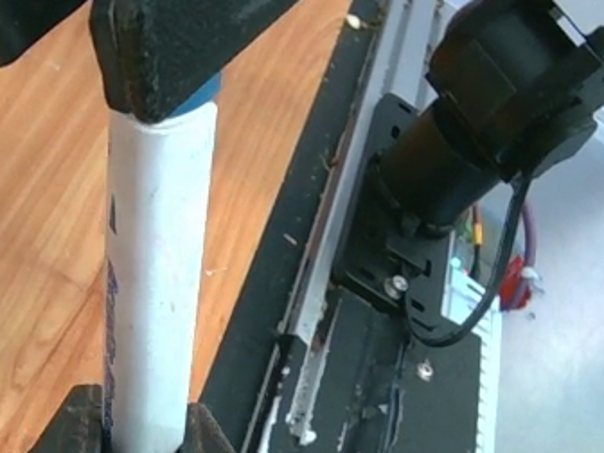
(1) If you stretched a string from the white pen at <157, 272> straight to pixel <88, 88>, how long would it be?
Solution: A straight line from the white pen at <157, 272> to pixel <88, 88> would be 36.1 centimetres long.
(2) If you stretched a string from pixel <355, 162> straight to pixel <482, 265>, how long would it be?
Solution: A straight line from pixel <355, 162> to pixel <482, 265> would be 10.9 centimetres long.
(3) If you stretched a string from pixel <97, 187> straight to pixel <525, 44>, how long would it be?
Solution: A straight line from pixel <97, 187> to pixel <525, 44> would be 22.3 centimetres long.
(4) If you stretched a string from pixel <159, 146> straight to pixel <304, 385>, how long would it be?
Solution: A straight line from pixel <159, 146> to pixel <304, 385> would be 31.8 centimetres long.
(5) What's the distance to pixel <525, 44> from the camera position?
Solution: Measured from the camera, pixel <525, 44> is 42.0 centimetres away.
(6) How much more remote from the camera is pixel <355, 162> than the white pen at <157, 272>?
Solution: With the white pen at <157, 272> set to zero depth, pixel <355, 162> sits at 43.1 centimetres.
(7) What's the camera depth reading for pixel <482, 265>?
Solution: The depth of pixel <482, 265> is 54.4 centimetres.
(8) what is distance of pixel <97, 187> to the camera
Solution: The camera is separated from pixel <97, 187> by 38.9 centimetres.
